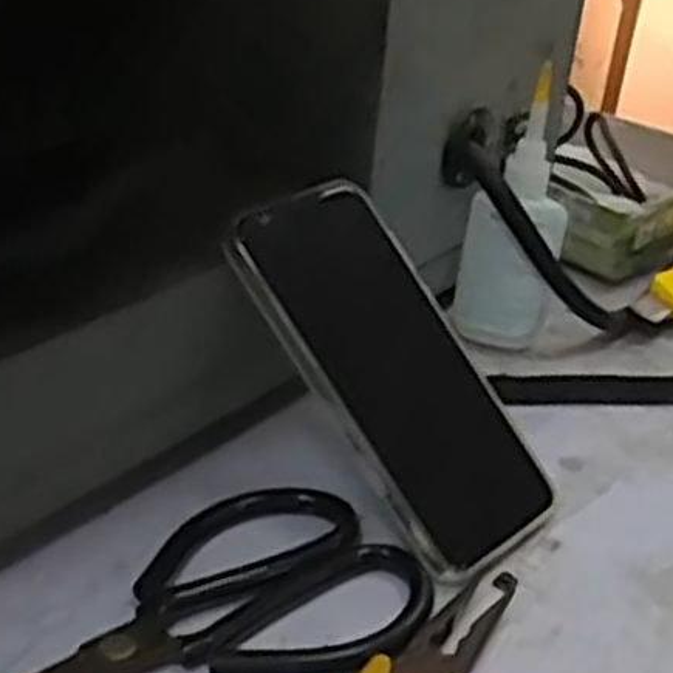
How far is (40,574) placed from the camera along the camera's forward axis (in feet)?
1.400

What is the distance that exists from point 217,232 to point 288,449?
0.103 meters

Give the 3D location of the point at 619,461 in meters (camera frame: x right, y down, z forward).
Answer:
(0.129, 0.057, 0.516)

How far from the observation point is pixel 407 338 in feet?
1.536

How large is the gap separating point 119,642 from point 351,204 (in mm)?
207

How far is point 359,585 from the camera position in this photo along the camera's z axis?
1.406 feet

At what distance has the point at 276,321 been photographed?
446 millimetres

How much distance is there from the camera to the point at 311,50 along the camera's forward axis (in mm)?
504

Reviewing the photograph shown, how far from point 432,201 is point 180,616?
10.90 inches

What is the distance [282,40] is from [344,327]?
136mm

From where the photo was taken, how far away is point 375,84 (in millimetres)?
498

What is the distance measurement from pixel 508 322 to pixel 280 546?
211mm

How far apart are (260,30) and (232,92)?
32 millimetres

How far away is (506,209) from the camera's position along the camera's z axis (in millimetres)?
573

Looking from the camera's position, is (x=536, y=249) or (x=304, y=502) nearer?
(x=304, y=502)

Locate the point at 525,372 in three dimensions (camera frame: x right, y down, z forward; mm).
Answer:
(97, 19, 589)

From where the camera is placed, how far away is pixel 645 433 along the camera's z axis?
0.542 metres

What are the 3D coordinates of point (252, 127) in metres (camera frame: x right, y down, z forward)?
(-0.037, -0.093, 0.533)

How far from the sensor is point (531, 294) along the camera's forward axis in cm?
59.1
